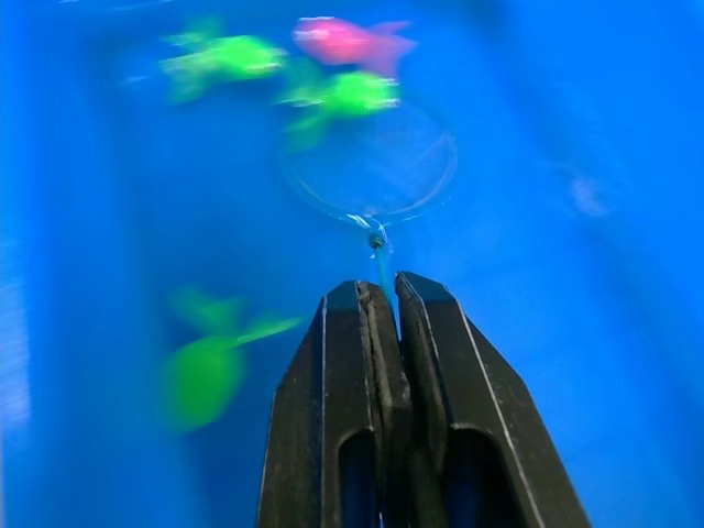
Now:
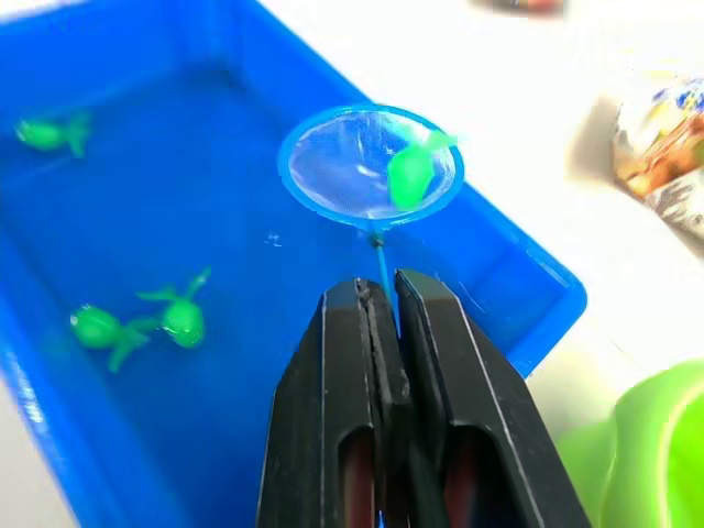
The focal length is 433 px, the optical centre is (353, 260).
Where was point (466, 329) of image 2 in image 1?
on the gripper
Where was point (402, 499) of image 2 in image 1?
on the gripper
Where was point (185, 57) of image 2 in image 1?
out of view
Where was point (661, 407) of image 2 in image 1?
out of view
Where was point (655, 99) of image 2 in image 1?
out of view
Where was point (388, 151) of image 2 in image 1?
out of view
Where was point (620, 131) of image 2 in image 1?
out of view
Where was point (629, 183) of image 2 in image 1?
out of view
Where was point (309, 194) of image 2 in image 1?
moved
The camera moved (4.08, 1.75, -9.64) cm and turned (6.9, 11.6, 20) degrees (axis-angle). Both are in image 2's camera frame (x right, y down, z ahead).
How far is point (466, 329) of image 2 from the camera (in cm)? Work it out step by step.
In image 1: it moves with the camera, so can't triangulate
Depth ≈ 6.9 cm
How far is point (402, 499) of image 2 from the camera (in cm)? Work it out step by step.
In image 1: it moves with the camera, so can't triangulate
Depth ≈ 6.2 cm
